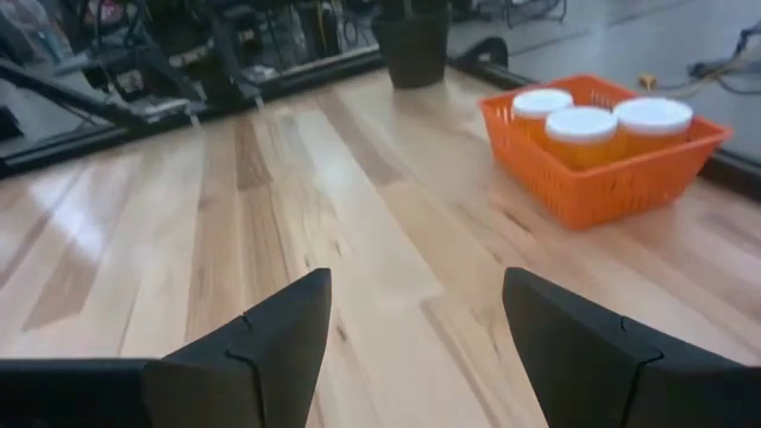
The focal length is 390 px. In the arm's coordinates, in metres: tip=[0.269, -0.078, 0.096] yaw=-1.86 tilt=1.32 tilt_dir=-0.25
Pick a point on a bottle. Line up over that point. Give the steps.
Bottle: at (579, 128)
Where the gripper would land: below the image
Offset right in the image ≈ 0.119 m
Offset up in the image ≈ 0.172 m
Image right, in the arm's axes = (cos(yaw), sin(yaw)) = (cos(-1.86), sin(-1.86)) = (-0.285, -0.958)
Image up, in the arm's axes = (-sin(yaw), cos(yaw)) = (0.958, -0.285)
Move = offset right · image right + offset up · image up = 0.119 · (-0.285, -0.958) + 0.172 · (0.958, -0.285) = (0.131, -0.163) m
New position = tip + move = (0.269, -0.078) + (0.131, -0.163) = (0.400, -0.241) m
Length of the move = √(0.131² + (-0.163)²) = 0.209 m
Lined up to begin with (within 0.02 m)? 0.209 ≥ 0.02, so no
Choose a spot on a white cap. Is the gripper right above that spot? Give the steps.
White cap: at (656, 117)
Where the gripper would land: below the image
Offset right in the image ≈ 0.165 m
Offset up in the image ≈ 0.165 m
Image right, in the arm's axes = (cos(yaw), sin(yaw)) = (cos(-1.86), sin(-1.86)) = (-0.285, -0.958)
Image up, in the arm's axes = (-sin(yaw), cos(yaw)) = (0.958, -0.285)
Move = offset right · image right + offset up · image up = 0.165 · (-0.285, -0.958) + 0.165 · (0.958, -0.285) = (0.111, -0.205) m
New position = tip + move = (0.269, -0.078) + (0.111, -0.205) = (0.380, -0.283) m
Length of the move = √(0.111² + (-0.205)²) = 0.233 m
Lined up (within 0.02 m)? 0.233 ≥ 0.02, so no
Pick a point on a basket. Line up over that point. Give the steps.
Basket: at (596, 195)
Where the gripper would land: below the image
Offset right in the image ≈ 0.119 m
Offset up in the image ≈ 0.136 m
Image right, in the arm's axes = (cos(yaw), sin(yaw)) = (cos(-1.86), sin(-1.86)) = (-0.285, -0.958)
Image up, in the arm's axes = (-sin(yaw), cos(yaw)) = (0.958, -0.285)
Move = offset right · image right + offset up · image up = 0.119 · (-0.285, -0.958) + 0.136 · (0.958, -0.285) = (0.096, -0.153) m
New position = tip + move = (0.269, -0.078) + (0.096, -0.153) = (0.365, -0.231) m
Length of the move = √(0.096² + (-0.153)²) = 0.181 m
Lined up to begin with (within 0.02 m)? 0.181 ≥ 0.02, so no
